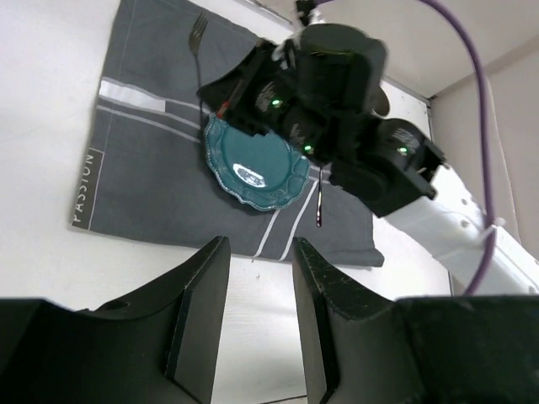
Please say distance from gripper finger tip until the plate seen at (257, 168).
16.4 inches.
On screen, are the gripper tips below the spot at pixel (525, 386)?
No.
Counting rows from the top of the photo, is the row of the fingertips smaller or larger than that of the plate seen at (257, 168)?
Larger.
